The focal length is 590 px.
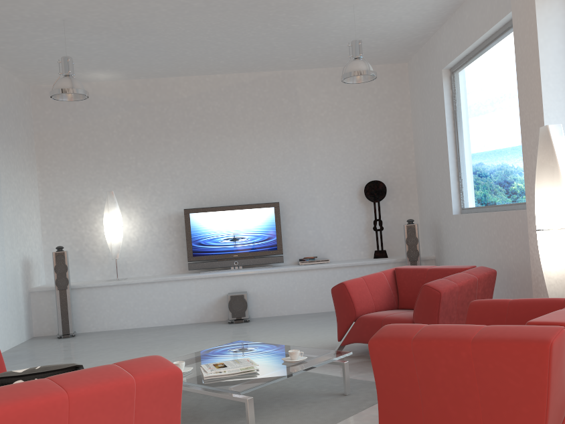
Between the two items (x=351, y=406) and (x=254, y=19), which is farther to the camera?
(x=254, y=19)

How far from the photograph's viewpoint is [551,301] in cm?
322

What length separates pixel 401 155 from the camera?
29.0ft

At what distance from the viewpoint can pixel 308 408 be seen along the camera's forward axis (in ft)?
12.7

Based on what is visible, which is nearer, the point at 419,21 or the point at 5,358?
the point at 5,358

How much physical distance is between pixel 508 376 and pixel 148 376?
4.87ft

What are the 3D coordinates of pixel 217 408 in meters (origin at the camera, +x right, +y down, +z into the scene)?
(-0.44, 1.34, 4.02)

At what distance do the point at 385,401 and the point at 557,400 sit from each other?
83 centimetres

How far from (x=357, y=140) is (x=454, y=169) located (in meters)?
1.86

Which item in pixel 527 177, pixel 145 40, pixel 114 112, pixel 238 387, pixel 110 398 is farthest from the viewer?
pixel 114 112

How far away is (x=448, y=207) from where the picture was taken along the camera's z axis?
24.6 feet

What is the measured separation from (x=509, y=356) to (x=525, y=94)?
307cm

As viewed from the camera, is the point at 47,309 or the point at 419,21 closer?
the point at 419,21

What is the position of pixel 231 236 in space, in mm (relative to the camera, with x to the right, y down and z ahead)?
(-728, 353, 8445)

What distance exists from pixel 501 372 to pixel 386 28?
559 centimetres

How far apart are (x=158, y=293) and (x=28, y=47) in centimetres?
343

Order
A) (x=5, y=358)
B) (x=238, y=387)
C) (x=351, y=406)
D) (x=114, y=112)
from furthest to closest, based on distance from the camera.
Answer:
1. (x=114, y=112)
2. (x=5, y=358)
3. (x=351, y=406)
4. (x=238, y=387)

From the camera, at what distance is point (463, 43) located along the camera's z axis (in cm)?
662

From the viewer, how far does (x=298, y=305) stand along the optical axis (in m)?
8.11

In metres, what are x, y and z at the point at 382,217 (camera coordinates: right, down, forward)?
(1.49, 0.08, 8.80)

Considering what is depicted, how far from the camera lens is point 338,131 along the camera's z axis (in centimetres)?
880

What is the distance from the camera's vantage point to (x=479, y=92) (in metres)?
6.58

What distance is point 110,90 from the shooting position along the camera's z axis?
8.66 meters
